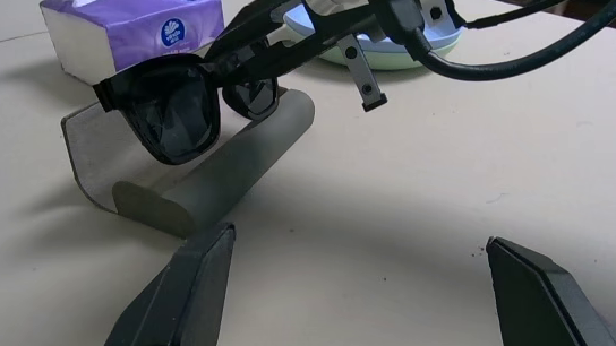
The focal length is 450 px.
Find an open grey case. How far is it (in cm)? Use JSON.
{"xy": [204, 171], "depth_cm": 26.9}
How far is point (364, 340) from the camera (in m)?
0.218
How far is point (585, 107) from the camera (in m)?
0.423
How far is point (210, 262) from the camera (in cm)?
10.1
